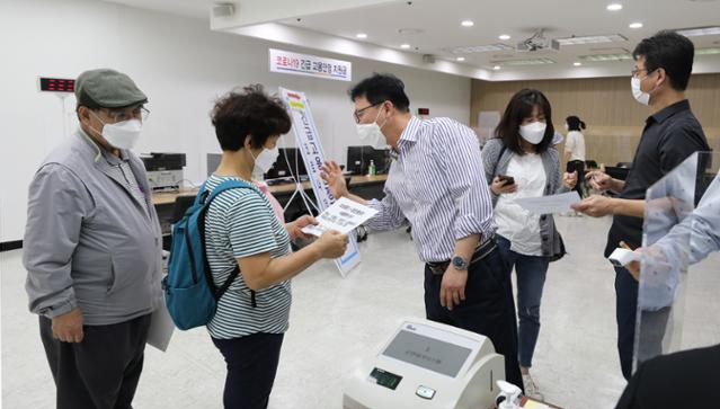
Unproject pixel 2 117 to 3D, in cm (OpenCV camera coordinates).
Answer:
(-400, -97, 536)

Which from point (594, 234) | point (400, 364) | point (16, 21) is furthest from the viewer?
point (594, 234)

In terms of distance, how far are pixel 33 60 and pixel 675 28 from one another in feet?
29.1

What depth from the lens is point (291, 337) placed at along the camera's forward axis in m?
3.22

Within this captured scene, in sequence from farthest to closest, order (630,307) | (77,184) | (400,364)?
1. (630,307)
2. (77,184)
3. (400,364)

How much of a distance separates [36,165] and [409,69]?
796 cm

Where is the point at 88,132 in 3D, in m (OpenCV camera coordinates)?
(-0.90, -0.24, 1.58)

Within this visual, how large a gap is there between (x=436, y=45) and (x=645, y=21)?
3.57 m

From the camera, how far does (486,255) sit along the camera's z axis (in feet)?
5.62

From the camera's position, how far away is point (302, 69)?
23.7 ft

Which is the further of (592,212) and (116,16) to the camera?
(116,16)

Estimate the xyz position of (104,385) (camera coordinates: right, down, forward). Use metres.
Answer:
(-0.83, 0.59, 1.56)

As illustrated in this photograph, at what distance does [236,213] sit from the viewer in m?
1.30

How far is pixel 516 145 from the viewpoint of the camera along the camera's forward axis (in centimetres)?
231

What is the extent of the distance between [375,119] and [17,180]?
5500 mm

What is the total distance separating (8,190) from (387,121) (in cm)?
552

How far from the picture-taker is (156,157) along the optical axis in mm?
4951

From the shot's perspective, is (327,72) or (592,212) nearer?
(592,212)

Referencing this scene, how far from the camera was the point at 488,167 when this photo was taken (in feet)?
7.75

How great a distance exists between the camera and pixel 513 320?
179 centimetres

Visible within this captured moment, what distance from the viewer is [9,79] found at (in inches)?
210

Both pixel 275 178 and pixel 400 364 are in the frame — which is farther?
pixel 275 178

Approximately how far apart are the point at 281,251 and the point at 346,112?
8.54 meters
